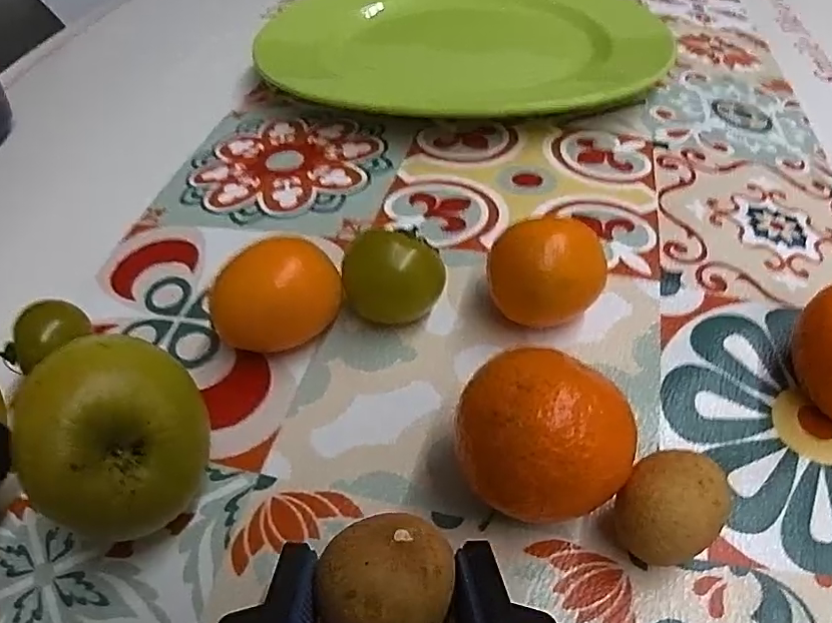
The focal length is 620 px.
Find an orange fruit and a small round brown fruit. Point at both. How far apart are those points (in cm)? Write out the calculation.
Orange fruit: at (545, 434), depth ≈ 11.6 cm
Small round brown fruit: at (384, 579), depth ≈ 10.3 cm
Difference across the image ≈ 3.9 cm
Depth difference = 11.6 − 10.3 = 1.3 cm
Straight-line distance = √(difference across the image² + depth difference²) = √(3.9² + 1.3²) = 4.1 cm
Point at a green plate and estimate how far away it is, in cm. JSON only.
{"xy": [423, 41], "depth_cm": 29.0}
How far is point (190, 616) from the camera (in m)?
0.133
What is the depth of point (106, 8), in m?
0.462
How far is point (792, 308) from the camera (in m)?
0.167
